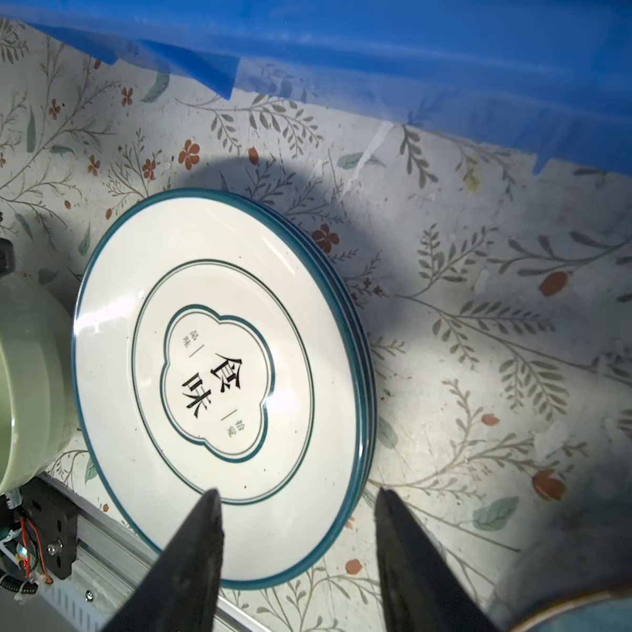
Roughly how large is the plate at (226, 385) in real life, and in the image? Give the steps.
Actual size ≈ 19.1 cm
Edge pixels: (204, 190), (246, 588)
Apparent size = sqrt((246 - 204)^2 + (588 - 190)^2) = 400 px
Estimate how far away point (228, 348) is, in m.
0.20
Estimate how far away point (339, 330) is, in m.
0.15
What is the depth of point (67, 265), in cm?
28.7
